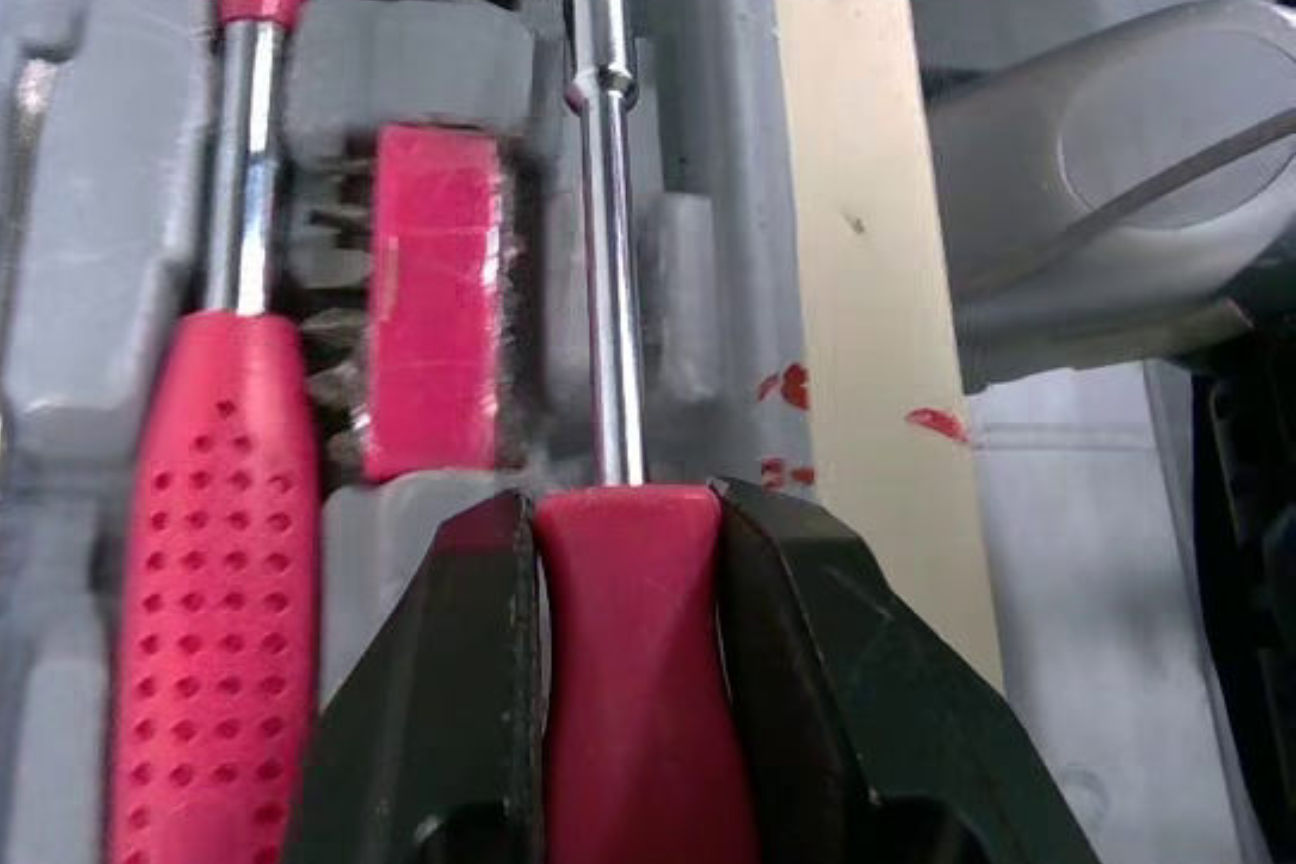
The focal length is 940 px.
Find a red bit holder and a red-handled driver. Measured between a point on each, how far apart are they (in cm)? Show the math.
Red bit holder: pixel (430, 292), depth ≈ 11.8 cm
Red-handled driver: pixel (602, 328), depth ≈ 10.8 cm
Gap in the image plane ≈ 2.2 cm
Depth gap = 11.8 - 10.8 = 1.0 cm
Straight-line distance = sqrt(gap in the image plane^2 + depth gap^2) = sqrt(2.2^2 + 1.0^2) = 2.4 cm
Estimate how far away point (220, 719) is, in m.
0.104
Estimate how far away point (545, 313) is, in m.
0.122
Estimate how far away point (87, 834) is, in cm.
10.4
